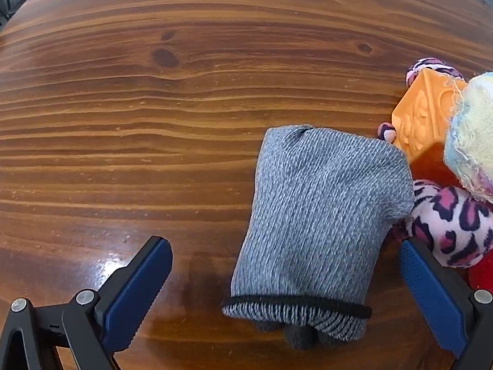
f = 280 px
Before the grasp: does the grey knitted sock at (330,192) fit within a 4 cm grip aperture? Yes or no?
No.
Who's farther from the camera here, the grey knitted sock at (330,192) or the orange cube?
Depth comparison of the grey knitted sock at (330,192) and the orange cube: the farther is the orange cube.
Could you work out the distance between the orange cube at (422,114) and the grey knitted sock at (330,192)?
The direct distance between the orange cube at (422,114) and the grey knitted sock at (330,192) works out to 8.1 cm.
